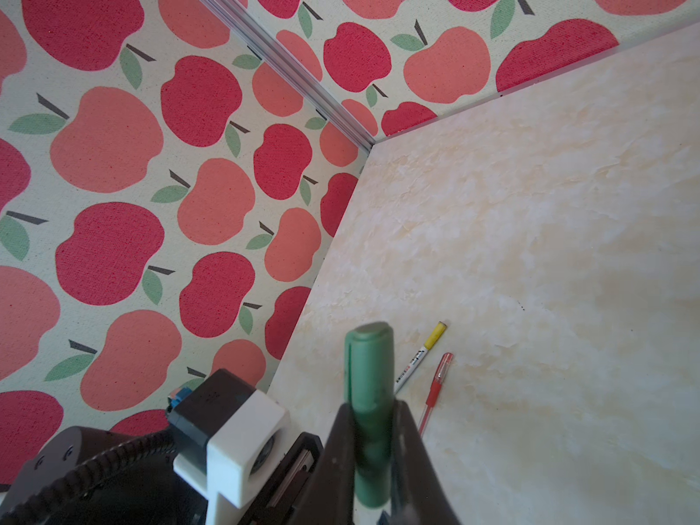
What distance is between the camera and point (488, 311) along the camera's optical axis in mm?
371

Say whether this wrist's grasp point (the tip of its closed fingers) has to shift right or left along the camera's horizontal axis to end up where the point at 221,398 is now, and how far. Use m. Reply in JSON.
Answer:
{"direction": "left", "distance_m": 0.066}

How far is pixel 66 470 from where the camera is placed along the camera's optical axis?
17.4 centimetres

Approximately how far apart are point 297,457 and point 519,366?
0.251m

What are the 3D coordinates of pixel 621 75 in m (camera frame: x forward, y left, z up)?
(0.352, -0.359, 0.233)

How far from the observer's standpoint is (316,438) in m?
0.217

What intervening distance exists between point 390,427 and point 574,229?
0.357 metres

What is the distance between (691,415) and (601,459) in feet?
0.241

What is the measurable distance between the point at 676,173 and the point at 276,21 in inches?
29.40

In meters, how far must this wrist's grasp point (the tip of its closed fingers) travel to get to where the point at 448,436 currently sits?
0.314

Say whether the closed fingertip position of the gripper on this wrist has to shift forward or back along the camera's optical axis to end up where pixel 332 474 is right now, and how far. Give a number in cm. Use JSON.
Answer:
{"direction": "back", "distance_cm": 2.9}

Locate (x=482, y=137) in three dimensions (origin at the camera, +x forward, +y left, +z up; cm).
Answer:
(50.4, -24.0, 21.3)

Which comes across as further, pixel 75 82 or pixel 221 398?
pixel 75 82

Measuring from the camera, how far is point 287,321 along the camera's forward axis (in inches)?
31.20

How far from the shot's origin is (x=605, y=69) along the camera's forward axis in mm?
371

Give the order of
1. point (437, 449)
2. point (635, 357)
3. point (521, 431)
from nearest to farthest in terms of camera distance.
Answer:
point (635, 357) → point (521, 431) → point (437, 449)

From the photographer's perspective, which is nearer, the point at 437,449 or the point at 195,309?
the point at 437,449

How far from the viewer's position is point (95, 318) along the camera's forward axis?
0.585m

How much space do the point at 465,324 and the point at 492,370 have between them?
0.218ft

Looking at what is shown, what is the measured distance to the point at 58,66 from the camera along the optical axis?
1.724 feet

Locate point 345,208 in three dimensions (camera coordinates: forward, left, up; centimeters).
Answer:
(87.2, 1.0, 15.3)

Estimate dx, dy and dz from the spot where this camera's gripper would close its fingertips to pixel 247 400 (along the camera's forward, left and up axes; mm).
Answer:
(50, 54, -15)

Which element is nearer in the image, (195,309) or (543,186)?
(543,186)

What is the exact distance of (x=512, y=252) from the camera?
0.376m

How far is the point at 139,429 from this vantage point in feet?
2.099

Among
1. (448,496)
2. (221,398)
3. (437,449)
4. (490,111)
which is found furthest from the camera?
(490,111)

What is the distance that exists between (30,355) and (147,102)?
1.529 ft
